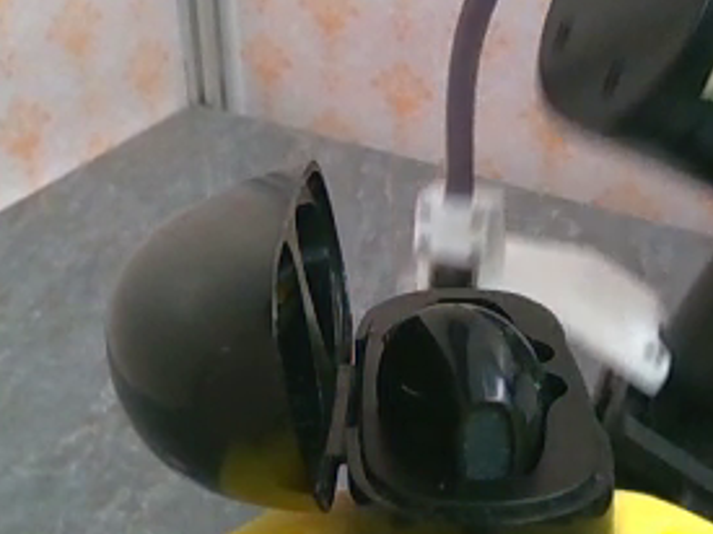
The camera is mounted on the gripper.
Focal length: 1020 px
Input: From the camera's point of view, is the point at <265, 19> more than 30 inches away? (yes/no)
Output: yes
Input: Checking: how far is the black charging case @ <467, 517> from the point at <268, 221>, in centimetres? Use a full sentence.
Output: The real-world distance between the black charging case @ <467, 517> and the point at <268, 221> is approximately 2.6 centimetres.
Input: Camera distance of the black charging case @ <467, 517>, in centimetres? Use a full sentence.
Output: In this image, the depth of the black charging case @ <467, 517> is roughly 6.9 centimetres.
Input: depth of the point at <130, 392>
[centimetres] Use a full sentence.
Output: Seen from the camera, the point at <130, 392> lies at a depth of 7.6 centimetres.
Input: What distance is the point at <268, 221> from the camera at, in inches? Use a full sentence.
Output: From the lens, the point at <268, 221> is about 3.0 inches away.
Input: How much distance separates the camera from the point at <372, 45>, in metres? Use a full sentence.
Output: The point at <372, 45> sits 0.874 metres from the camera.
